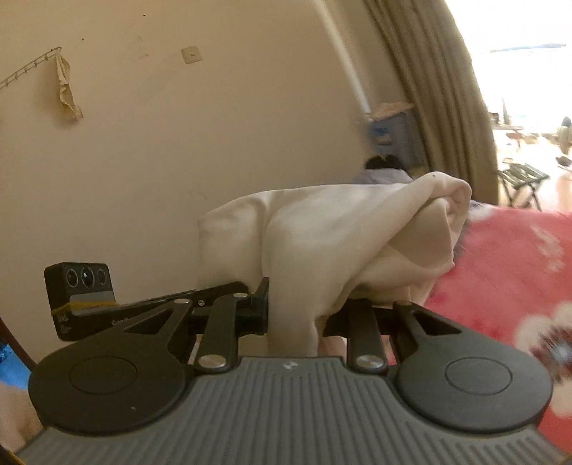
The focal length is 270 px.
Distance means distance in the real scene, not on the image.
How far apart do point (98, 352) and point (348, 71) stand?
6.164 ft

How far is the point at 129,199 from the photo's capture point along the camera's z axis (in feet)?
3.100

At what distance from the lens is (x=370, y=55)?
152.9 cm

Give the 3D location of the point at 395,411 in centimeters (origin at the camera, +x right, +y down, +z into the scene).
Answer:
(2.2, 3.8, 4.3)

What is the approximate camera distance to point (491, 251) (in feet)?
1.747

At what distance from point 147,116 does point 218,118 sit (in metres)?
0.335

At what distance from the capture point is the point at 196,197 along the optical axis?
1.119m

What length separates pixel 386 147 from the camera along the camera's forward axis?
159.2 cm

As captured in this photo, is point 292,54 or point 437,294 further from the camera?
point 292,54

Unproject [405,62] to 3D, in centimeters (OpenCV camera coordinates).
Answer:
(73.8, -108.8, 136.3)

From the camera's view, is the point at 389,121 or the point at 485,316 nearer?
the point at 485,316

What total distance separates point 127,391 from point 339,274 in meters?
0.079

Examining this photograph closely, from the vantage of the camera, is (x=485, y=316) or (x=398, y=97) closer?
(x=485, y=316)

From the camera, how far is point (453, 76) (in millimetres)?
1165

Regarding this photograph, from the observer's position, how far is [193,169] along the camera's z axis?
3.578ft

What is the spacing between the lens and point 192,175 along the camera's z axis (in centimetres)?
109.4

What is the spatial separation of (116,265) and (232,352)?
1135mm
